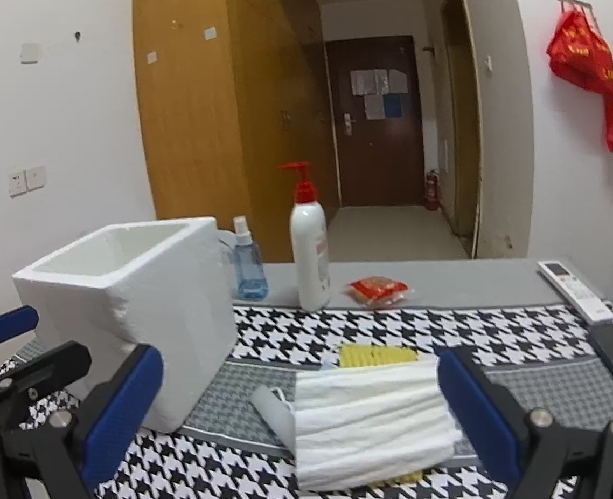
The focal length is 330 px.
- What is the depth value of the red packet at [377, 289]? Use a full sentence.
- Measured from the camera, the red packet at [377, 289] is 44.6 cm away.
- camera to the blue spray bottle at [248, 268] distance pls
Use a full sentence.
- Measured from the camera, the blue spray bottle at [248, 268] is 49.5 cm away.
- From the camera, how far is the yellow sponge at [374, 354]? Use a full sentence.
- Along the camera's viewing axis, the yellow sponge at [374, 354] is 25.2 cm out.
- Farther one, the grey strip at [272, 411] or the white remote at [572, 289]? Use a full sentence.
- Comparing how far the grey strip at [272, 411] and the white remote at [572, 289] are from the camera, the farther is the white remote.
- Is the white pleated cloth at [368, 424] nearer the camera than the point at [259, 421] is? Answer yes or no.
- Yes
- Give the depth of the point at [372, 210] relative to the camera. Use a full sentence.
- The depth of the point at [372, 210] is 377.2 cm.
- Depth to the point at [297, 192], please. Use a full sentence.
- The distance between the lens and the point at [297, 192] is 42.3 cm.
